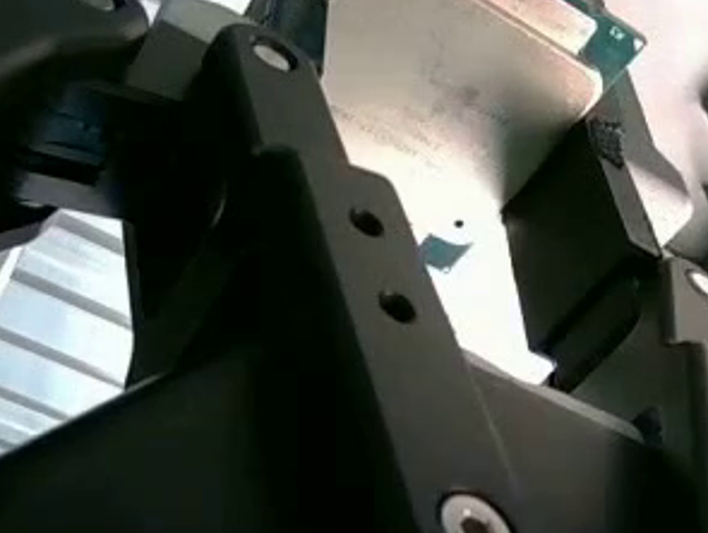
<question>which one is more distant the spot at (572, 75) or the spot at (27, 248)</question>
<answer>the spot at (27, 248)</answer>
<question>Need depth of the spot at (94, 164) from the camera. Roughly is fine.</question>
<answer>11 centimeters</answer>
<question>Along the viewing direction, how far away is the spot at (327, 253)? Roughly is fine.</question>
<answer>8 centimeters</answer>
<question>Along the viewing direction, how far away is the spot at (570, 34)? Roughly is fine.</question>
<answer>14 centimeters</answer>
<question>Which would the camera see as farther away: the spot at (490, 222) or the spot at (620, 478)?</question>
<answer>the spot at (490, 222)</answer>
